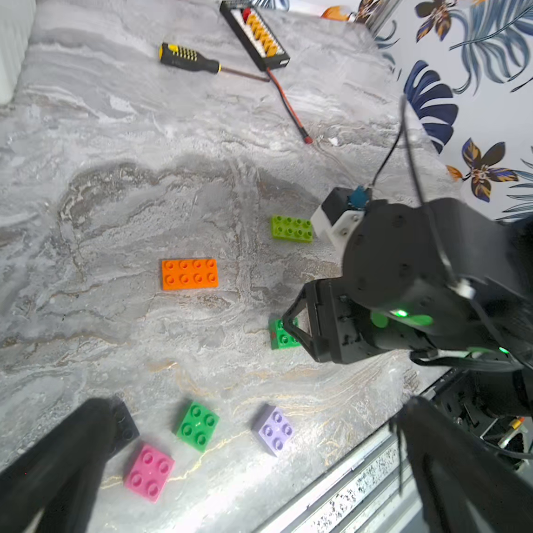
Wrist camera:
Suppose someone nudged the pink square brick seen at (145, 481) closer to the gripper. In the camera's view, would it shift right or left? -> right
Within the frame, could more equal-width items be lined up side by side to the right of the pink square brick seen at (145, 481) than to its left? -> yes
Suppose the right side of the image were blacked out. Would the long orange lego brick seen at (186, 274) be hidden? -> no
